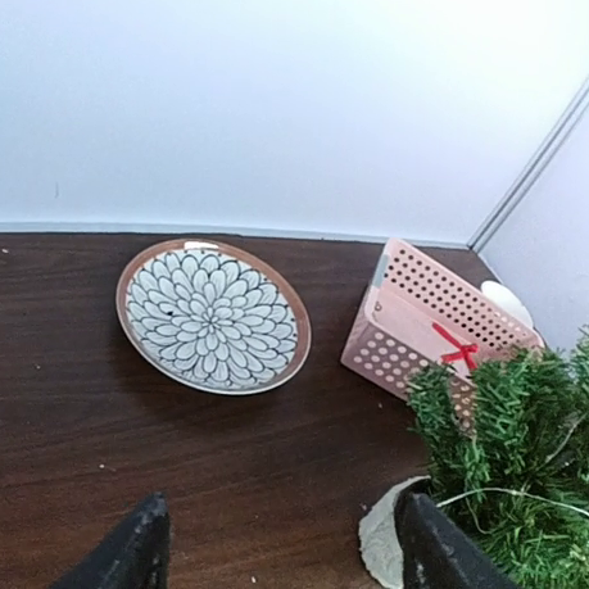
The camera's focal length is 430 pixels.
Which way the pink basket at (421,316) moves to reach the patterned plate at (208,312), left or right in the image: left.
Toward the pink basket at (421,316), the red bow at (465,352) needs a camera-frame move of 67mm to the left, 55mm up and 19mm forward.
